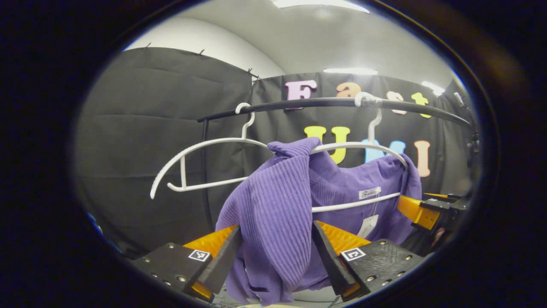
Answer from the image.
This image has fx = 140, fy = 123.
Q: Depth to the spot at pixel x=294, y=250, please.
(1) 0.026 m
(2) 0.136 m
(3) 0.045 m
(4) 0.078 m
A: 4
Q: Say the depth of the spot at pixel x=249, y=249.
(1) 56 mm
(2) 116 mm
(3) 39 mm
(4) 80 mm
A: 2
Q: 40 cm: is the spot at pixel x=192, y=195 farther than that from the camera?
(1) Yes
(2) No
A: 1
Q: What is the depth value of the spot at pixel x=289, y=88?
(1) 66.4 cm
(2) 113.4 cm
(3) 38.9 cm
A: 2
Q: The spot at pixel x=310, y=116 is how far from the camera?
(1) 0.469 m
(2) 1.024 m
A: 2
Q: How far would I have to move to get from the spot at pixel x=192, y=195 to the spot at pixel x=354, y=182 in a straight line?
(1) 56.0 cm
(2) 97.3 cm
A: 2
